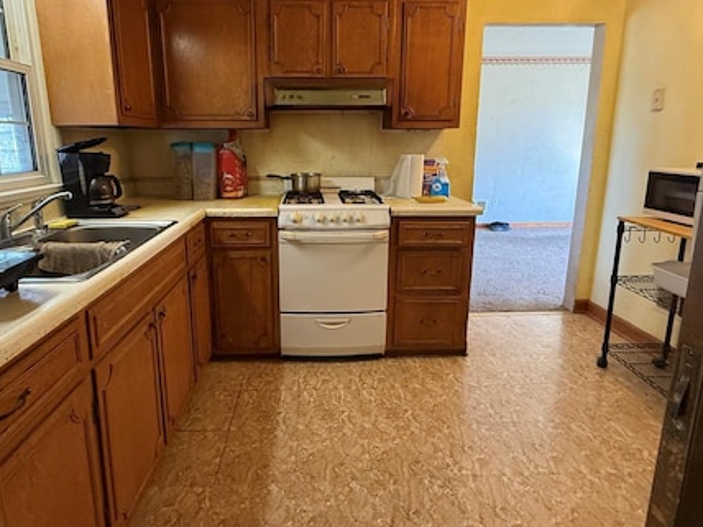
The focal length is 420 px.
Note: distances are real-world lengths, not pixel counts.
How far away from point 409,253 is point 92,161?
5.56ft

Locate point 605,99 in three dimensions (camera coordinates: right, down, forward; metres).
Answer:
(1.72, -1.14, 2.88)

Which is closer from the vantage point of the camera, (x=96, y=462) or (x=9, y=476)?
(x=9, y=476)

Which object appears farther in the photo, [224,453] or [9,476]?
[224,453]

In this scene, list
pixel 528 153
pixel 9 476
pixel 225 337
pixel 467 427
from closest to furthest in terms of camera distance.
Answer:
pixel 9 476 < pixel 467 427 < pixel 225 337 < pixel 528 153

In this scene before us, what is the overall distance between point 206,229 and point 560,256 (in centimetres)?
400

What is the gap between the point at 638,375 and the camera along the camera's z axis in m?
2.47

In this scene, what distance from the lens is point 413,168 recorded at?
2.62m

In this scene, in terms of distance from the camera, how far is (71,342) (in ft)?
3.34

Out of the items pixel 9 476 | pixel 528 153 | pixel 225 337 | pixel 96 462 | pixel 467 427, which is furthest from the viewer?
pixel 528 153

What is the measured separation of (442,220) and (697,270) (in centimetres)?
181

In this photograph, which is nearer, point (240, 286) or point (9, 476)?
point (9, 476)

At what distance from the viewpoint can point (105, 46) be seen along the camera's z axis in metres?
1.75

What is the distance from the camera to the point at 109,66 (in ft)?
5.84

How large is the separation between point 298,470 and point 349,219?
119cm

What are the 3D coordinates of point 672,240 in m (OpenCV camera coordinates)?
(1.95, -0.16, 2.70)

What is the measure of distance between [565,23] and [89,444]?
3407 mm

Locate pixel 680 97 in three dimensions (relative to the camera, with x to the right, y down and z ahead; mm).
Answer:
(1855, -957, 2416)

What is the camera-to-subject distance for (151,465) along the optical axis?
1.60 meters

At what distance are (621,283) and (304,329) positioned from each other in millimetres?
1844

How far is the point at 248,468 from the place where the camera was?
1729 mm

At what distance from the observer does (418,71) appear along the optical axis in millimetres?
2413

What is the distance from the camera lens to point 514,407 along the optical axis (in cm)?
217
